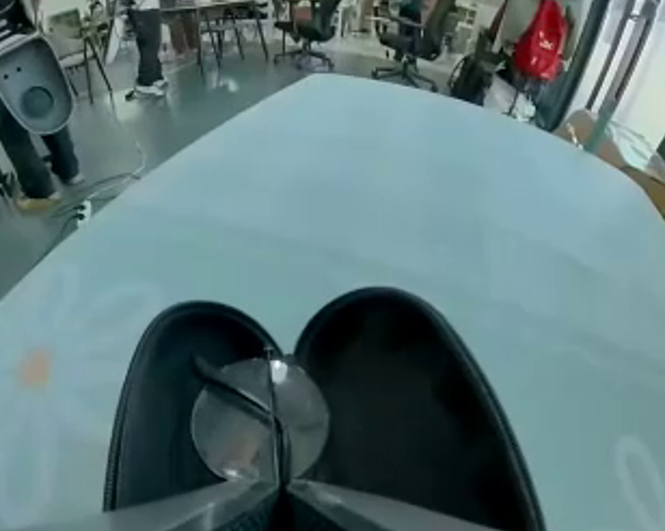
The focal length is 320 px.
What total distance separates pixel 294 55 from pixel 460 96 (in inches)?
74.81

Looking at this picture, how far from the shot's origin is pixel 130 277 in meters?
0.181

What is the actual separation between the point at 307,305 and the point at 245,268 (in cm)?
4.8

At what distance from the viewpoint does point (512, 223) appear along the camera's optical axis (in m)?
0.276

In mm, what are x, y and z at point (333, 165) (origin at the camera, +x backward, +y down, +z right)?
(-305, -94, 2)

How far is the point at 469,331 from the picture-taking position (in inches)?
7.20

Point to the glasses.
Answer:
(262, 419)

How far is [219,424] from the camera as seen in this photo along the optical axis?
0.108m

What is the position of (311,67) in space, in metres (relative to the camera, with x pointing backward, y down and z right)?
(-3.395, -2.172, -0.180)

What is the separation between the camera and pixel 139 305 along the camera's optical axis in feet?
0.546

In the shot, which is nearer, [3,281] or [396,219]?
[396,219]

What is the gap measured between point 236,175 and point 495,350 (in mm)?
239

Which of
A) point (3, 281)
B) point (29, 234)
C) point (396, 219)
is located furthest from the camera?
point (29, 234)

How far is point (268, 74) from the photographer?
3162mm

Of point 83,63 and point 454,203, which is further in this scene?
point 83,63

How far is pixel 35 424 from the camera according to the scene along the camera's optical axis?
106 mm

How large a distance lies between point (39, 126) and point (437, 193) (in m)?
1.893

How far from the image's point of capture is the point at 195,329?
12.5cm

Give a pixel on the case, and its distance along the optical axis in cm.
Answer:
(413, 404), 11.8 cm
